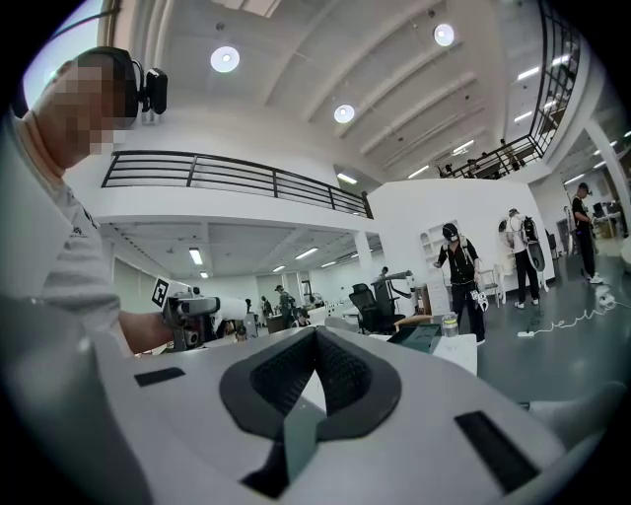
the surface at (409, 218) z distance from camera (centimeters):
344
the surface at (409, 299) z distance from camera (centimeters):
253
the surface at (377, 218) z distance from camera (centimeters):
425
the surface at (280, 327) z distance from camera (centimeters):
430
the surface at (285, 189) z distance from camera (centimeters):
304
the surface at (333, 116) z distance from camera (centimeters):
398
